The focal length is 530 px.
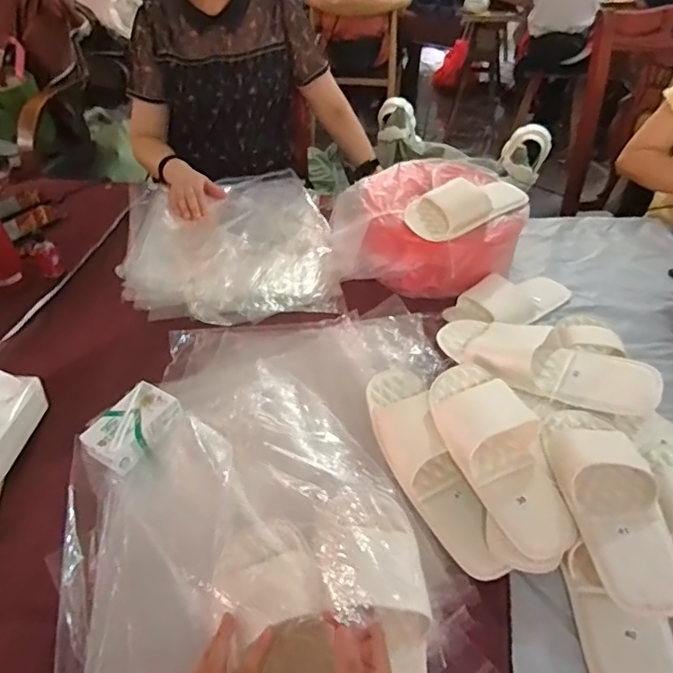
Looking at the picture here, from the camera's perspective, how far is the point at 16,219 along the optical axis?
1.06 m

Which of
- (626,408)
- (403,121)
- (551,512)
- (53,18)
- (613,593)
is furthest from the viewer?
(53,18)

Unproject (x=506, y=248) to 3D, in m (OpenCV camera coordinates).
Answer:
(0.275, -0.142, 0.855)

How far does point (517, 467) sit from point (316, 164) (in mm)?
1860

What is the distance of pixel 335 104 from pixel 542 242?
2.003ft

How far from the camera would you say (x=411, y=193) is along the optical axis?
2.977 feet

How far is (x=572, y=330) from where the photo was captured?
2.582 feet

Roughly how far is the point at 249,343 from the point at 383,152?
2.854 ft

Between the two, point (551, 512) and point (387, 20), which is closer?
point (551, 512)

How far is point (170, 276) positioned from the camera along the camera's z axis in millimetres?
832

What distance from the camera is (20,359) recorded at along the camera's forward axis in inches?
30.35

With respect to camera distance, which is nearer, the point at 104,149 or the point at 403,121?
the point at 403,121

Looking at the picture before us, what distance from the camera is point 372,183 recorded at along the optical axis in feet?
3.06

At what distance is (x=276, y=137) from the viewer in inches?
48.71

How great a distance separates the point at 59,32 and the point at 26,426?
146.5 cm

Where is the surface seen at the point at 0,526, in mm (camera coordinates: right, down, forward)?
(-378, 214, 595)

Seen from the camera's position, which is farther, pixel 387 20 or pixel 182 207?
pixel 387 20

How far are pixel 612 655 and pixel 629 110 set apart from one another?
4.048ft

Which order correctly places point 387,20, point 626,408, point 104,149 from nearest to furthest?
point 626,408 < point 104,149 < point 387,20

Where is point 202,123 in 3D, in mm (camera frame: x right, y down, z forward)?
(-297, -474, 1178)

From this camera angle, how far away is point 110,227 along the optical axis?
1001mm

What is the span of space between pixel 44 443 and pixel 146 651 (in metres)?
0.31

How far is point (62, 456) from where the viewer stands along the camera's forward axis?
66.0 centimetres
